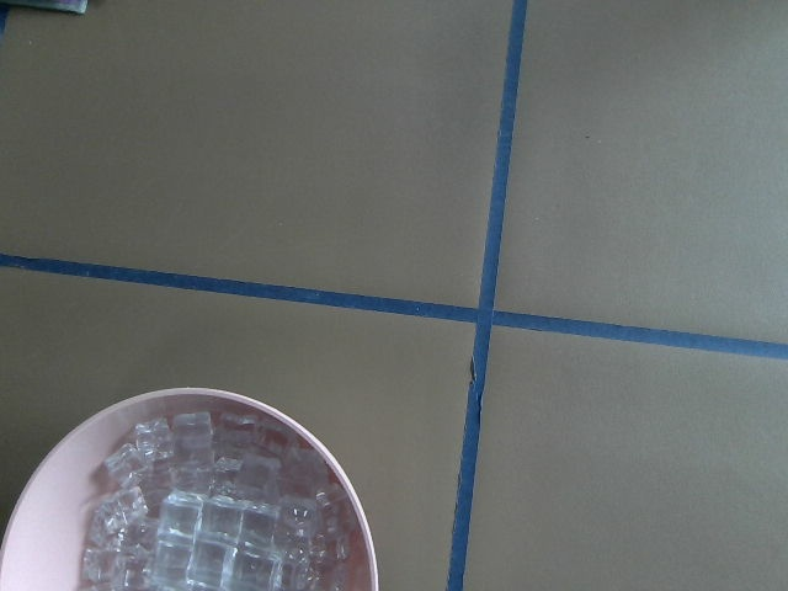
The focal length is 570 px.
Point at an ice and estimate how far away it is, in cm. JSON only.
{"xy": [124, 464], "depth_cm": 34.5}
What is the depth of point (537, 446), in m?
0.381
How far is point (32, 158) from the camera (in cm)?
43.4
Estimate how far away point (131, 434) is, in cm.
34.2
